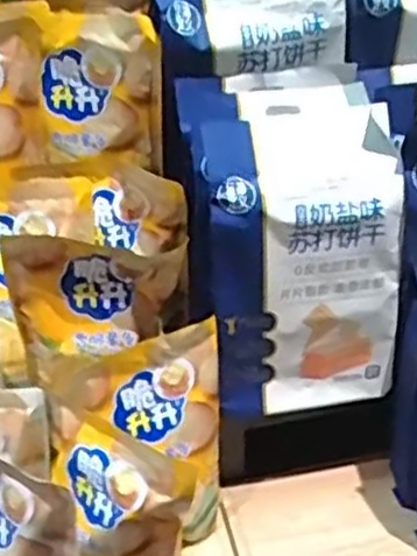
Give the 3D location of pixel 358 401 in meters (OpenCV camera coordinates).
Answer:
(0.181, 0.149, 0.984)

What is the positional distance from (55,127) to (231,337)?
32.4cm

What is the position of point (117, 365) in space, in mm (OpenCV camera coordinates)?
(-97, 92, 863)

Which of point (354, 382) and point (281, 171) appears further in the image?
point (354, 382)

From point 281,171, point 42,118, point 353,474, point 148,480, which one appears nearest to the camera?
point 148,480

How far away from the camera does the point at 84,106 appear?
37.18 inches

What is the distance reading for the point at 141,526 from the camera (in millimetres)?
809

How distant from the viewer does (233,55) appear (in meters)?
0.909

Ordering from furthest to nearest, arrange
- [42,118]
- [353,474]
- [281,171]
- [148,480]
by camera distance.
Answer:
[353,474] > [42,118] > [281,171] > [148,480]

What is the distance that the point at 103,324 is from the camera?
2.914 feet

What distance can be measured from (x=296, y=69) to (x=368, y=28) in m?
0.097

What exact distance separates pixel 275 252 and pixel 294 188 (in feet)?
0.236

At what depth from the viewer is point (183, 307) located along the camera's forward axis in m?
1.042

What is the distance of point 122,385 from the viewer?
872 millimetres

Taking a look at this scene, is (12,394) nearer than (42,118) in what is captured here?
Yes

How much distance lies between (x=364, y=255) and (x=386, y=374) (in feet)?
0.554

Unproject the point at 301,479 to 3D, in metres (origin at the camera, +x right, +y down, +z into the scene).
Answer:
(0.119, 0.260, 1.055)

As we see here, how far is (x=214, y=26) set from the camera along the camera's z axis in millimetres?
899

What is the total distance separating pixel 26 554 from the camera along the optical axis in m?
0.784

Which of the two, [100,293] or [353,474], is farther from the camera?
[353,474]

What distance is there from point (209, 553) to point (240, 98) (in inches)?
20.73

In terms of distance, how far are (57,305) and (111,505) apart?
0.220m

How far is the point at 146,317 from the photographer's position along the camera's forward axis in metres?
0.926
